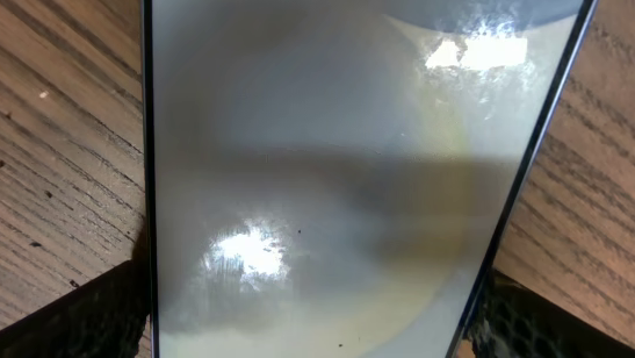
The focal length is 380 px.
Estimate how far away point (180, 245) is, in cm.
9.0
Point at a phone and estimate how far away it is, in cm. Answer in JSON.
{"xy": [358, 61], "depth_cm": 7.3}
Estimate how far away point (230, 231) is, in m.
0.088
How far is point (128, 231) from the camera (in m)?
0.092
